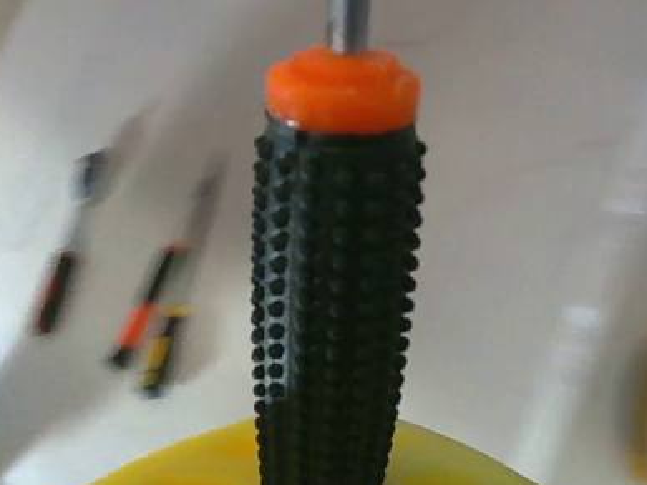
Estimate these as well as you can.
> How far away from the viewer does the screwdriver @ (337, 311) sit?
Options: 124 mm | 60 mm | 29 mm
60 mm
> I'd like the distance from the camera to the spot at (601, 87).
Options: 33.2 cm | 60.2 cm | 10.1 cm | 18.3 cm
33.2 cm
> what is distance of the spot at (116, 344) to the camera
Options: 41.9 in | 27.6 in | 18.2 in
18.2 in
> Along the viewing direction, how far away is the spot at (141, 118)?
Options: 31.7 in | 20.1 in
20.1 in
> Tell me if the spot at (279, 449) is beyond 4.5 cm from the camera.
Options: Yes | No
Yes
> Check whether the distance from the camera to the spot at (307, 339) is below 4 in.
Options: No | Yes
Yes
